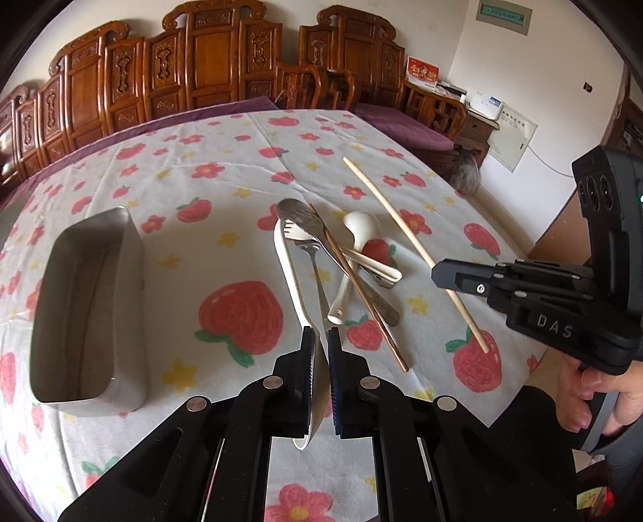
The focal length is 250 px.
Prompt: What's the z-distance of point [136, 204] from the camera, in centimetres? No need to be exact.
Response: Its depth is about 28 cm.

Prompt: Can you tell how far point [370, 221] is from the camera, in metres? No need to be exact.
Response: That's 0.29 m.

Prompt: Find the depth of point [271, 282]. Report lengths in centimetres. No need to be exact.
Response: About 24 cm.

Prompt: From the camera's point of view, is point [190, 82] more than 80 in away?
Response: no

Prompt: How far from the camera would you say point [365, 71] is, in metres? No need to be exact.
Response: Depth: 1.08 m.

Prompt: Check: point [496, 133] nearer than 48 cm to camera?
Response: no

